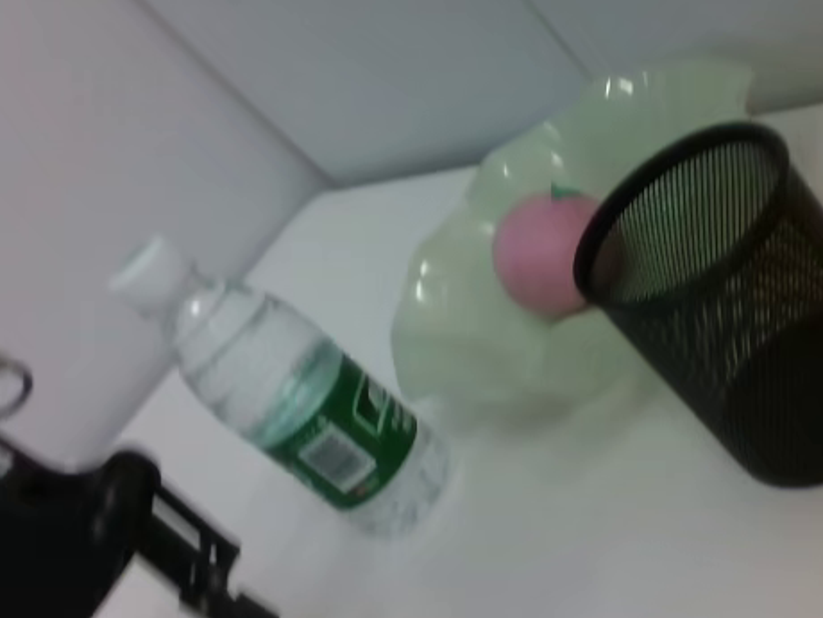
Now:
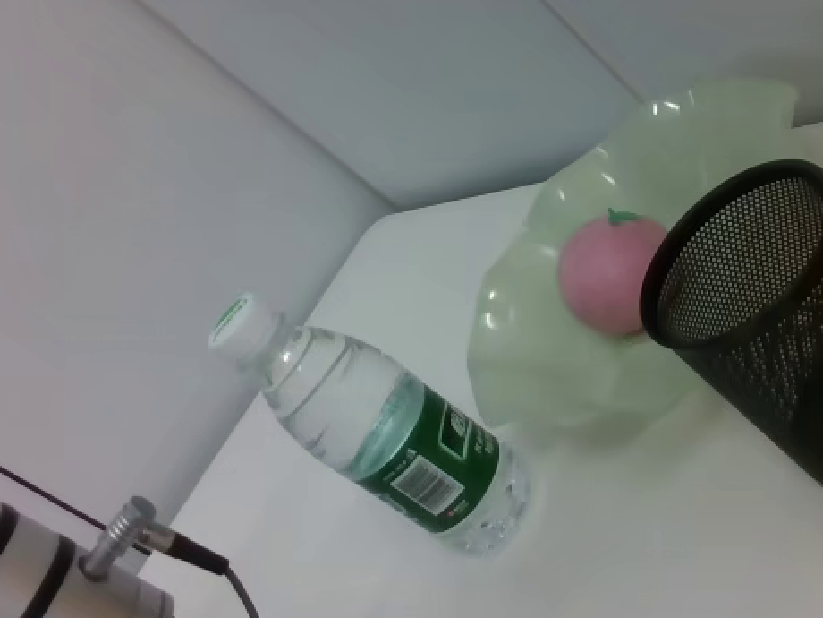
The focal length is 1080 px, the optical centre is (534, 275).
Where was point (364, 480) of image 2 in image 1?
[270, 449]
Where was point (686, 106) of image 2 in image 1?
[639, 86]
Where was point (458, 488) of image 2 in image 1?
[370, 463]
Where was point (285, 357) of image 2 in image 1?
[194, 308]
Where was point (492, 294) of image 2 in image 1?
[425, 267]
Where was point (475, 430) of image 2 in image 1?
[392, 404]
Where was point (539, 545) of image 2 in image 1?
[452, 528]
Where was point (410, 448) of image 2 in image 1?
[321, 417]
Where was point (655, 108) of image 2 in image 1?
[608, 86]
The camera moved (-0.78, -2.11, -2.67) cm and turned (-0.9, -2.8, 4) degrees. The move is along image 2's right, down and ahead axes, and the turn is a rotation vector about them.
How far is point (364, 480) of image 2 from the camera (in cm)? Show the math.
Match in image 1: (270, 449)
Lens distortion: small
With the camera's turn undone = (270, 449) rotated by (0.9, 2.8, -4) degrees = (338, 446)
Parallax in y = 446 − 480 = -34 px
Pixels from centre = 446 − 275 = 171 px
Depth = (focal length × move down − pixels from centre × move ahead) ÷ parallax = (1080 × (-2.11) − 171 × (-2.67)) ÷ (-34) = (-2278.8 − (-456.57)) ÷ (-34) = -1822.23 ÷ (-34) = 53.6 cm
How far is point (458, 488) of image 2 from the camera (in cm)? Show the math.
Match in image 1: (370, 463)
Lens distortion: small
With the camera's turn undone = (370, 463) rotated by (0.9, 2.8, -4) degrees = (437, 454)
Parallax in y = 454 − 488 = -34 px
Pixels from centre = 454 − 275 = 179 px
Depth = (focal length × move down − pixels from centre × move ahead) ÷ parallax = (1080 × (-2.11) − 179 × (-2.67)) ÷ (-34) = (-2278.8 − (-477.93)) ÷ (-34) = -1800.87 ÷ (-34) = 53.0 cm
